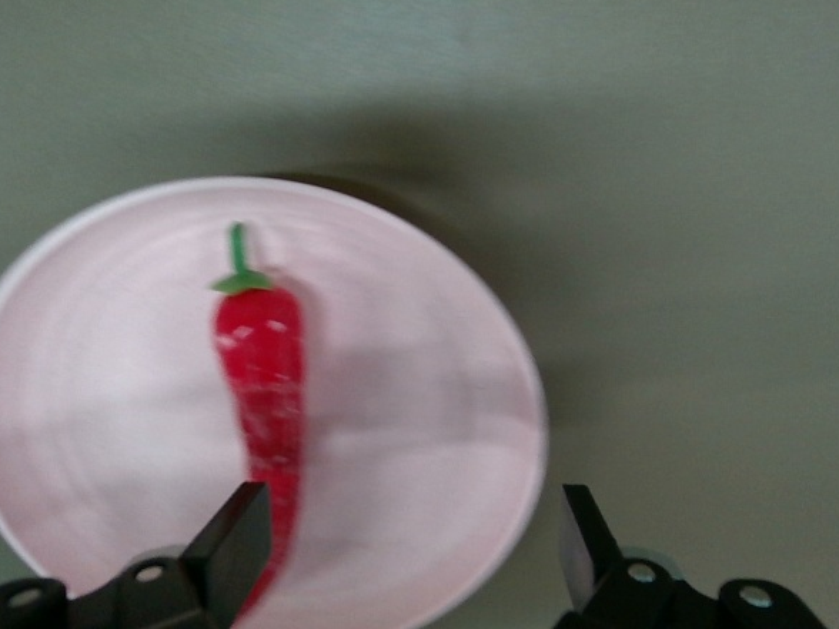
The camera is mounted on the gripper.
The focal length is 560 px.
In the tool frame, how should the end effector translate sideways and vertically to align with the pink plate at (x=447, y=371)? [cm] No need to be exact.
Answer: It's 1 centimetre to the right and 3 centimetres up.
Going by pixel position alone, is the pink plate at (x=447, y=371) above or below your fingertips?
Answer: In the camera image, the pink plate at (x=447, y=371) is above the fingertips.
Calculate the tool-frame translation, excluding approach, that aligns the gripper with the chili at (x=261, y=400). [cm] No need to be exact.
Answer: The sideways and vertical offset from the gripper's axis to the chili at (x=261, y=400) is 5 centimetres to the left and 2 centimetres up.
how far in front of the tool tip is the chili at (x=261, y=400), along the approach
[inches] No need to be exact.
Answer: The chili at (x=261, y=400): 1 inch.
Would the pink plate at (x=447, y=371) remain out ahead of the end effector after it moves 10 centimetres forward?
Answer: No.
